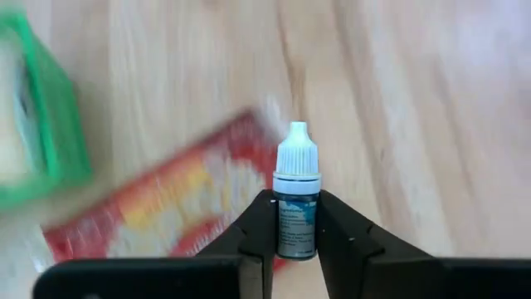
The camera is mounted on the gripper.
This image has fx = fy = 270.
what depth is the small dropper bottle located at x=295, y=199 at It's about 92 mm away.
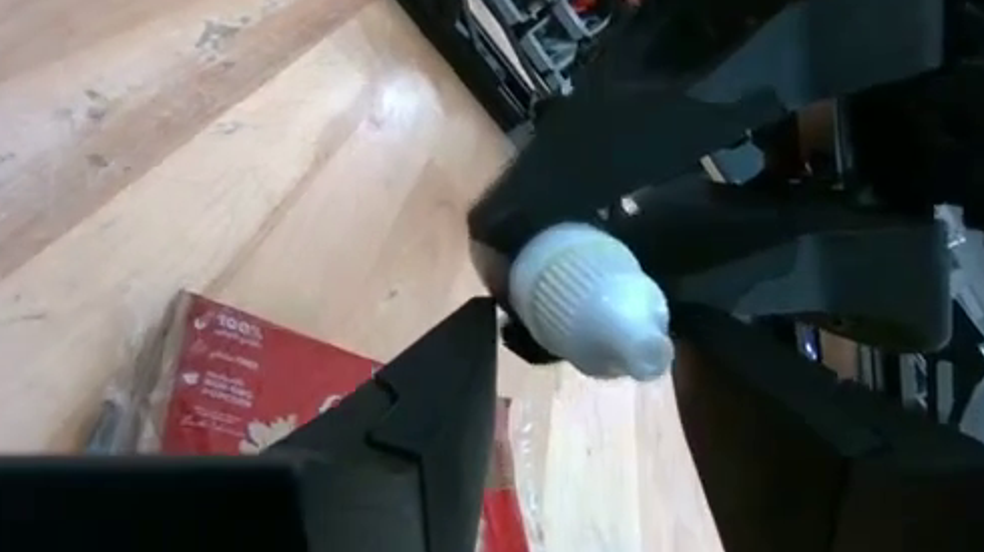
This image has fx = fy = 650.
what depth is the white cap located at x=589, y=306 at It's about 83 mm away.
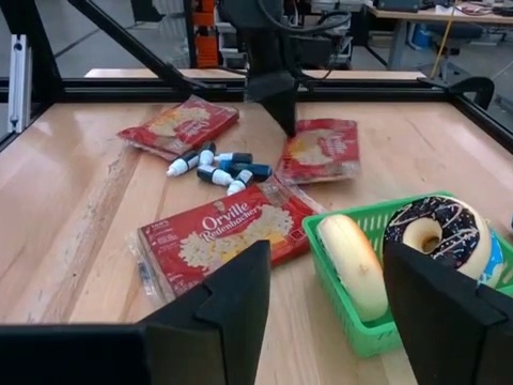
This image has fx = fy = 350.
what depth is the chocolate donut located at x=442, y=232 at It's about 252 mm away.
